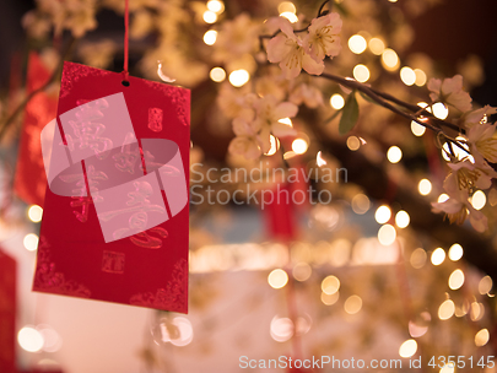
Estimate the actual length of the cherry blossom flower at column 291, row 53. [mm]

33 millimetres.

How far off is the cherry blossom flower at column 291, row 53 from whoever took this picture? [mm]

252 millimetres.

